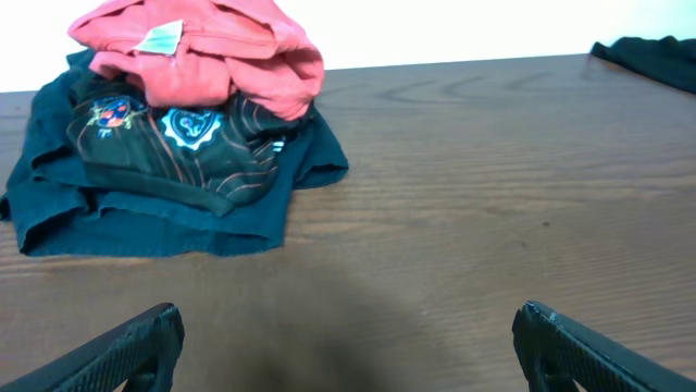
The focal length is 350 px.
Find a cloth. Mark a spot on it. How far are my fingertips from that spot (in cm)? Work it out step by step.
Where the fingertips would meet: at (347, 321), depth ≈ 9.5 cm
Cloth: at (247, 50), depth ≈ 29.0 cm
Forward = object depth − fingertip depth = 29.0 − 9.5 = 19.5 cm
Right of the fingertips ≈ -8.4 cm
Down from the fingertips ≈ -15.4 cm
Straight-line distance = √(forward² + right² + down²) = √(19.5² + (-8.4)² + (-15.4)²) = 26.2 cm
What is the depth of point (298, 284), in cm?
27.7
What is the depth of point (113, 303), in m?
0.26
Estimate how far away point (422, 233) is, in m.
0.32
